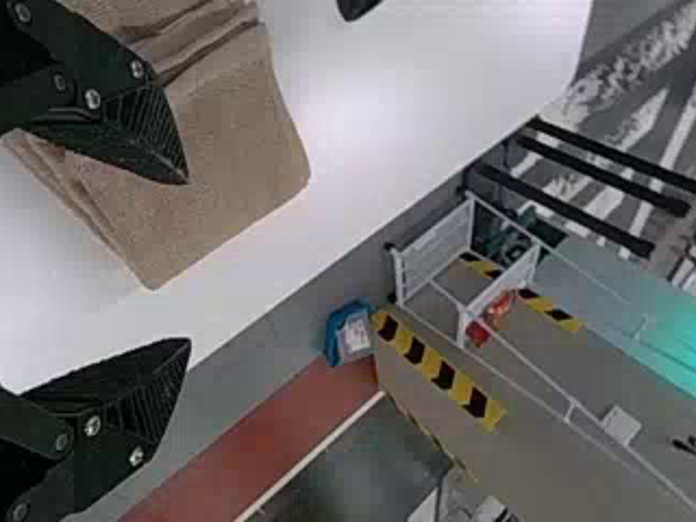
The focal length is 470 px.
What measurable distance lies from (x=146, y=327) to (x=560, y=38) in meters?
0.686

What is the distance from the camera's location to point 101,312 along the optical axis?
0.426 m

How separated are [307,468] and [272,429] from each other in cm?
71.5

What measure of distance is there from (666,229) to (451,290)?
6284 millimetres

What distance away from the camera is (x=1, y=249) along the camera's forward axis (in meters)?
0.346

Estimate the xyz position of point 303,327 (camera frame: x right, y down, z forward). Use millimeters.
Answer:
(-198, 297, 2123)

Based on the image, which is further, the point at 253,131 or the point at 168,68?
the point at 253,131

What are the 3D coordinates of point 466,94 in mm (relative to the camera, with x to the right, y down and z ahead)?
(155, -217, 611)

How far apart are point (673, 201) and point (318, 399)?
80.04 inches

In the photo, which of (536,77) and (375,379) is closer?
(536,77)

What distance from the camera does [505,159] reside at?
8.205 feet

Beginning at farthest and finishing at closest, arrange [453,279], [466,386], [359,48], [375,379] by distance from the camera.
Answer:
[375,379] → [453,279] → [466,386] → [359,48]

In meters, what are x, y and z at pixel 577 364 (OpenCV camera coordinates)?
(1.057, 0.477, 2.142)

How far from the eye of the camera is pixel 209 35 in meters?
0.313

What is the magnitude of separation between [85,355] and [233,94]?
276 millimetres

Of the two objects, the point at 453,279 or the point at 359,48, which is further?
the point at 453,279

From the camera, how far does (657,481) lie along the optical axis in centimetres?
175.3

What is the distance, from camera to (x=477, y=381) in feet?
7.021

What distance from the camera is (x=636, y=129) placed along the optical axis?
3865 millimetres

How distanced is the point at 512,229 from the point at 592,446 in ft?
4.141

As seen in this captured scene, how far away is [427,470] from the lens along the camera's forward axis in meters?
5.284

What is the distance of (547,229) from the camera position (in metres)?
2.736

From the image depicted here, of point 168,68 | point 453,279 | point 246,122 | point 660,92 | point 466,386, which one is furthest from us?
point 660,92
